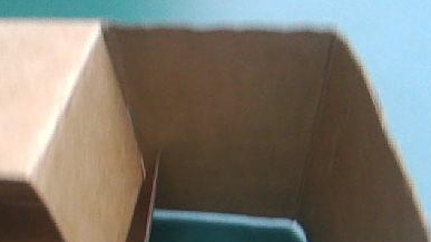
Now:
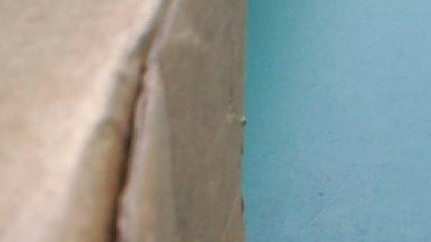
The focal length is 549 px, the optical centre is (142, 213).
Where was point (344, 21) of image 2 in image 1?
[185, 16]
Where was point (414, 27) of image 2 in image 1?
[227, 17]
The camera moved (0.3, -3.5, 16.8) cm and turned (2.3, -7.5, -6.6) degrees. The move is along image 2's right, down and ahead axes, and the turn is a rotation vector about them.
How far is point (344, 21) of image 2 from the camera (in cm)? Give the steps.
In image 1: (185, 16)
Lens distortion: small
Corrected for the turn = (185, 16) rotated by (-2.3, 7.5, 6.6) degrees = (279, 47)
Disparity in x = 279 - 344 = -65 px
Pixels from centre = 279 - 142 = 137 px
Depth = (focal length · move right - pixels from centre · move ahead) / disparity = (549 · 0.3 - 137 · 16.8) / (-65) = (164.7 - 2301.6) / (-65) = -2136.9 / (-65) = 32.9 cm
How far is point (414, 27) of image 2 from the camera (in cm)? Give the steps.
In image 1: (227, 17)
Lens distortion: small
Corrected for the turn = (227, 17) rotated by (-2.3, 7.5, 6.6) degrees = (322, 51)
Disparity in x = 322 - 414 = -92 px
Pixels from centre = 322 - 142 = 180 px
Depth = (focal length · move right - pixels from centre · move ahead) / disparity = (549 · 0.3 - 180 · 16.8) / (-92) = (164.7 - 3024) / (-92) = -2859.3 / (-92) = 31.1 cm
